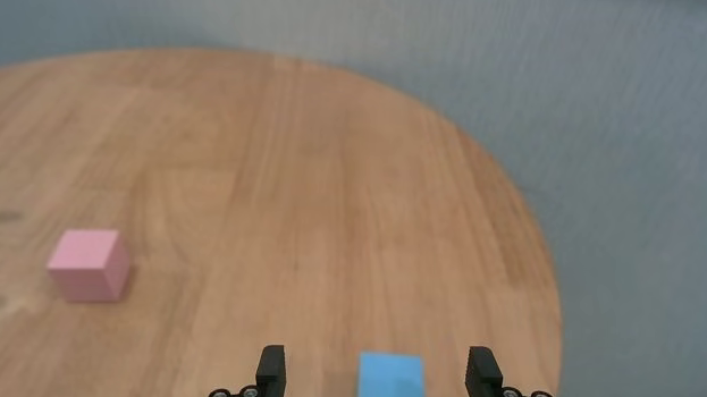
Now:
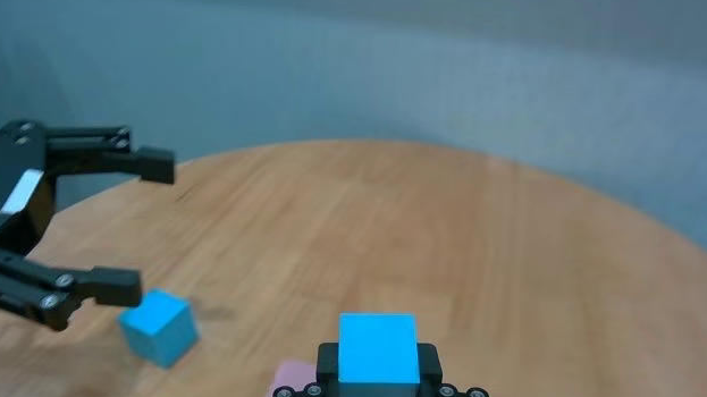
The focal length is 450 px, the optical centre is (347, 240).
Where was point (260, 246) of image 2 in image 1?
[43, 154]
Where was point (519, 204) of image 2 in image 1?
[298, 93]
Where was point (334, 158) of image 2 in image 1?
[120, 68]
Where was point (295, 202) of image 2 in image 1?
[79, 111]
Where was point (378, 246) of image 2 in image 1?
[167, 140]
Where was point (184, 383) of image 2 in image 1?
out of view
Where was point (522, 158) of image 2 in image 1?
[303, 54]
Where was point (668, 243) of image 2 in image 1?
[414, 111]
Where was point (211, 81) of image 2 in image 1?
out of view
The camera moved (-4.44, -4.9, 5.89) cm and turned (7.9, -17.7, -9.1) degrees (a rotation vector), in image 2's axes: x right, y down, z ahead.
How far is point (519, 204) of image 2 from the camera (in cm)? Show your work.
Match in image 1: (298, 93)
Lens distortion: small
Corrected for the turn = (298, 93) rotated by (-7.9, 17.7, 9.1) degrees = (456, 162)
Shift in x = 456 − 519 = -63 px
Pixels from centre = 456 − 347 = 109 px
Depth = (focal length × move right − pixels from centre × move ahead) / shift = (450 × (-4.44) − 109 × 5.89) / (-63) = (-1998 − 642.01) / (-63) = -2640.01 / (-63) = 41.9 cm
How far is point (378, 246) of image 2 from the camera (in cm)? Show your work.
Match in image 1: (167, 140)
Lens distortion: small
Corrected for the turn = (167, 140) rotated by (-7.9, 17.7, 9.1) degrees = (328, 194)
Shift in y = 194 − 246 = -52 px
Pixels from centre = 194 − 240 = -46 px
Depth = (focal length × move down − pixels from centre × move ahead) / shift = (450 × (-4.9) − (-46) × 5.89) / (-52) = (-2205 − (-270.94)) / (-52) = -1934.06 / (-52) = 37.2 cm
